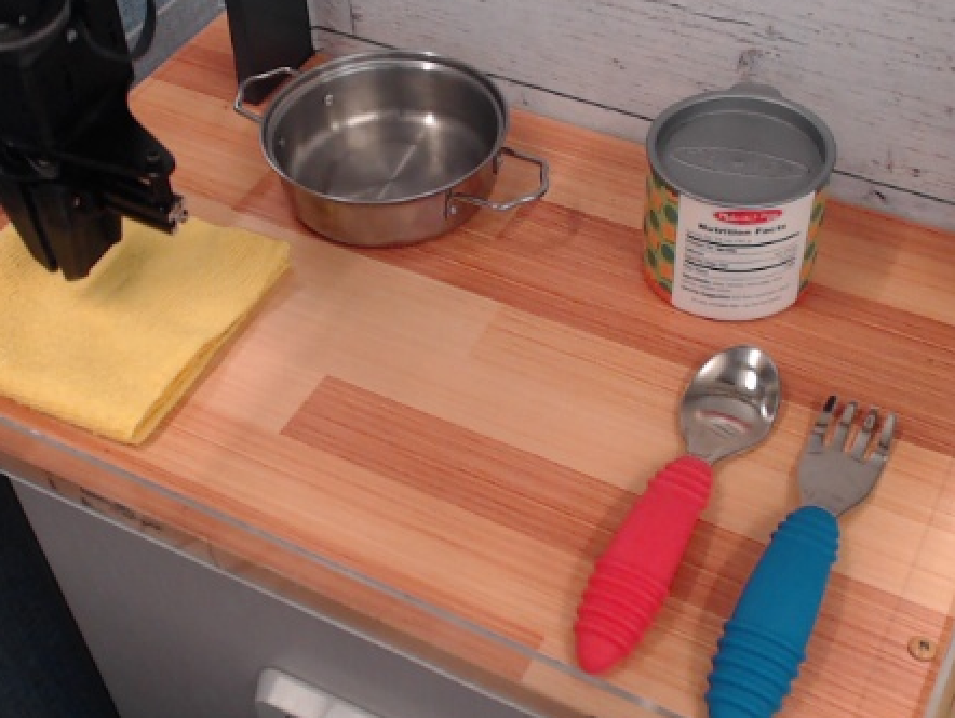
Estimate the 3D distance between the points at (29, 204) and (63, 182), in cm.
2.9
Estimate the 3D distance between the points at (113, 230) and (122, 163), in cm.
6.4
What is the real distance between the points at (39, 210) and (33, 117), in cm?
5.6
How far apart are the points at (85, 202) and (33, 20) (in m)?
0.070
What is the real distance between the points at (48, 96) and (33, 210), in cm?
6.0
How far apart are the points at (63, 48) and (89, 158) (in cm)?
3.6
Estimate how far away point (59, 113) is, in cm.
42.6
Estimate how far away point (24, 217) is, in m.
0.461
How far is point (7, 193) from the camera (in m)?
0.454
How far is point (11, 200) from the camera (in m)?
0.456
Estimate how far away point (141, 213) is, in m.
0.444
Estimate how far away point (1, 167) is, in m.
0.446
